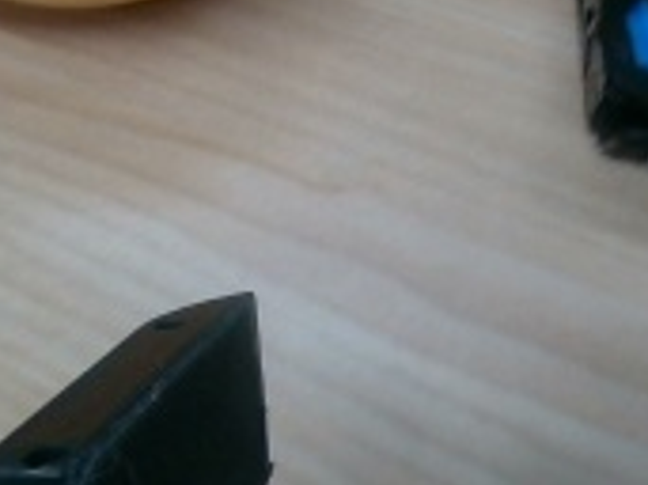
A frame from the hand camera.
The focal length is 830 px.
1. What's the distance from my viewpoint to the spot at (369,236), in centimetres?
19.5 centimetres
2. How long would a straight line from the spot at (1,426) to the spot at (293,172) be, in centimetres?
8.3 centimetres
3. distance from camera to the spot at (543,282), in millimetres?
181 millimetres
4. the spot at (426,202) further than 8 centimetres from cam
Yep
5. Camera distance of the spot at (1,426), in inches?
7.2 inches
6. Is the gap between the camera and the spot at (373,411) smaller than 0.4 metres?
Yep
